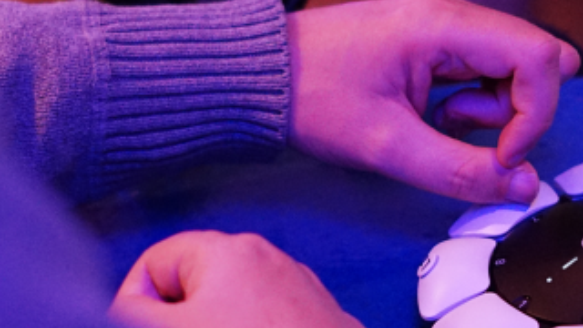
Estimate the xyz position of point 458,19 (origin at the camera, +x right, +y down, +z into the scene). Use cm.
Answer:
(9, -8, 64)

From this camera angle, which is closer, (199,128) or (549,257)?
(549,257)

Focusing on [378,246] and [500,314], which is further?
[378,246]

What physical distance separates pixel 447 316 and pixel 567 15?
1.62 m

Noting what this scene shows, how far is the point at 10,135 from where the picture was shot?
681 millimetres

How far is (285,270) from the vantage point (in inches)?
20.7

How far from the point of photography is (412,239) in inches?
26.1

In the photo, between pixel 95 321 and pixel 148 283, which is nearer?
pixel 95 321

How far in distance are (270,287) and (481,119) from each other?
0.22 m

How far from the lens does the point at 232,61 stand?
2.30ft

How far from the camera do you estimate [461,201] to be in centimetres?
68

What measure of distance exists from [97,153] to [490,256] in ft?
0.80

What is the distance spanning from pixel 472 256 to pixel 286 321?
0.46 ft

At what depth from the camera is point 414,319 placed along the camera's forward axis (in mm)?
605

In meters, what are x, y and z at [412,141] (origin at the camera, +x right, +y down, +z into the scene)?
(0.07, -0.01, 0.65)

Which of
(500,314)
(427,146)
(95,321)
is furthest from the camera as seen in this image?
(427,146)

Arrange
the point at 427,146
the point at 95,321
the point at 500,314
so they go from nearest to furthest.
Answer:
1. the point at 95,321
2. the point at 500,314
3. the point at 427,146

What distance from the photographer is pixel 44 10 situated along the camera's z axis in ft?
2.31

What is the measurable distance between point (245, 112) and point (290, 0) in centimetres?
16

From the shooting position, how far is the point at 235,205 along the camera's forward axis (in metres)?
0.73

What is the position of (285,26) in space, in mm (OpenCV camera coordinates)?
(-3, -80, 702)

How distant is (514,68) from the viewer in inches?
24.8

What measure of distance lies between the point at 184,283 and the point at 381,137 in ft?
0.56
